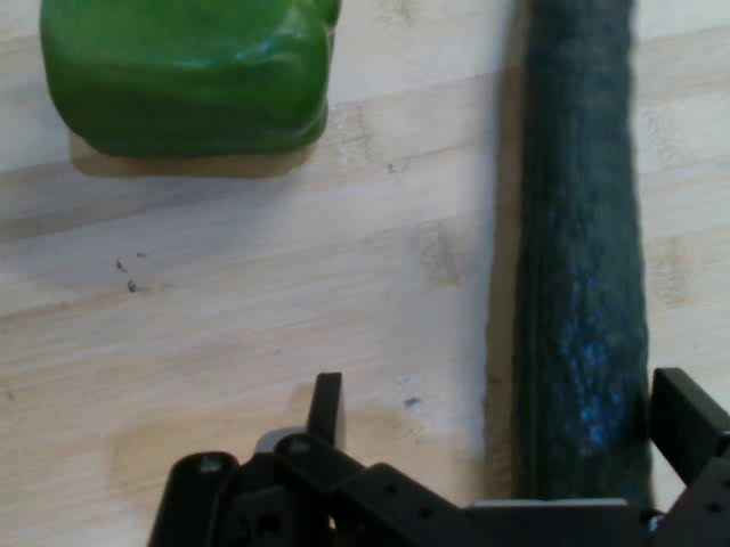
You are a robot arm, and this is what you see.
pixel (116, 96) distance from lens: 19 centimeters
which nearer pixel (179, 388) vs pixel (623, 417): pixel (623, 417)
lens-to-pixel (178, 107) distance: 19 centimeters
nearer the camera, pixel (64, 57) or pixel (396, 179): pixel (64, 57)
